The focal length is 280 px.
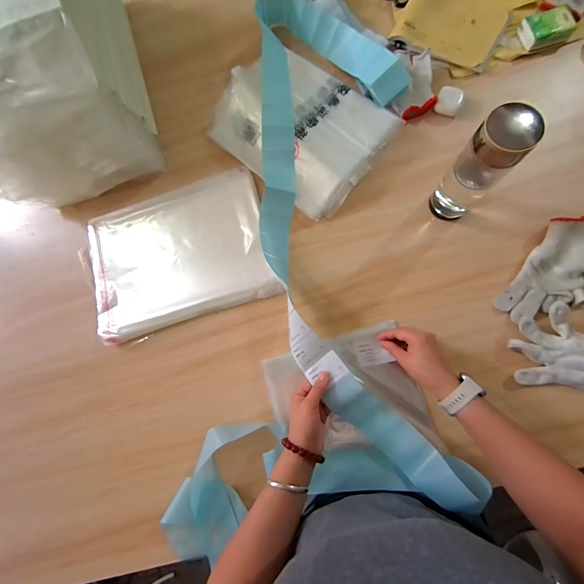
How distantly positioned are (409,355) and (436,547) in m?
0.232

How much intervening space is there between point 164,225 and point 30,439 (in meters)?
0.495

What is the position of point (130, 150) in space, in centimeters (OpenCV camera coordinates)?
(-29.1, -25.6, 51.2)

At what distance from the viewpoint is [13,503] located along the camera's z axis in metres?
0.535

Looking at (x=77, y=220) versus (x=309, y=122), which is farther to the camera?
(x=77, y=220)

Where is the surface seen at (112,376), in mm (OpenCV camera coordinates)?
(-354, 166, 561)

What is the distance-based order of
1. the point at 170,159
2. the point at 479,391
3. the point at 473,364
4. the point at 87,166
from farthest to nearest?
the point at 170,159
the point at 87,166
the point at 473,364
the point at 479,391

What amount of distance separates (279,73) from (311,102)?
78 mm

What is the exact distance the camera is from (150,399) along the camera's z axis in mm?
537

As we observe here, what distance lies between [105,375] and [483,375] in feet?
2.259

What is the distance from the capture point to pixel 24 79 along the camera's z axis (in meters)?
0.385

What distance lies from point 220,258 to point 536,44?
0.689m

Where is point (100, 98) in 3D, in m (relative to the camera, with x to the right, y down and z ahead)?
(-0.281, -0.284, 0.417)

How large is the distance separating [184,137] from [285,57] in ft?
0.815

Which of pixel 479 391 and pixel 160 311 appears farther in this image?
pixel 160 311

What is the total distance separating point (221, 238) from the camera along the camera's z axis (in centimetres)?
53.4

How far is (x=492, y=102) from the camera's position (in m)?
0.524

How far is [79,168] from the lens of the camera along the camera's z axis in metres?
0.524

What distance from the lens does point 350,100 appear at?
1.724 feet

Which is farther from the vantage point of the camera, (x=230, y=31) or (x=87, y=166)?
(x=230, y=31)

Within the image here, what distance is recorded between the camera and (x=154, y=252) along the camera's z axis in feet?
1.826

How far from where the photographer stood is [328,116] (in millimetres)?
522

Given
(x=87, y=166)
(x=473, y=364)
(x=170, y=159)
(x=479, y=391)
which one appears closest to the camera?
(x=479, y=391)
